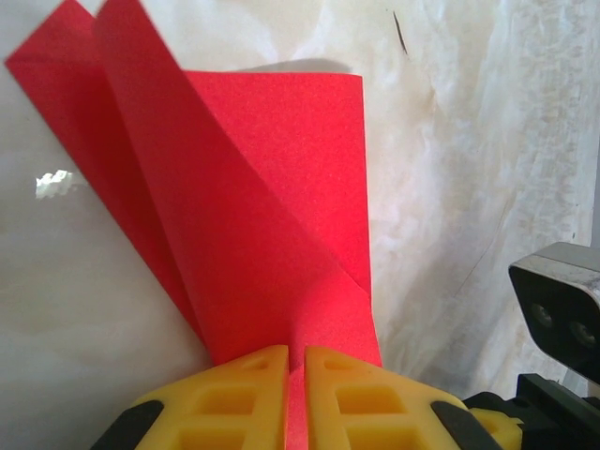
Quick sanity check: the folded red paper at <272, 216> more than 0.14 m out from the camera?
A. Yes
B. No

B

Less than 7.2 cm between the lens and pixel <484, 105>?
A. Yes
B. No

B

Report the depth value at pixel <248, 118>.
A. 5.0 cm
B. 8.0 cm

B

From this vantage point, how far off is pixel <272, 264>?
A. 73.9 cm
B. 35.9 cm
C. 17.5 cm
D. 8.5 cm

D

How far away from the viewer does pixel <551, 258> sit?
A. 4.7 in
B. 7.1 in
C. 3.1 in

A

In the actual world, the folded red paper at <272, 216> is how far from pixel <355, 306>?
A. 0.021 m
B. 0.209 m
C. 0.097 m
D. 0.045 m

D

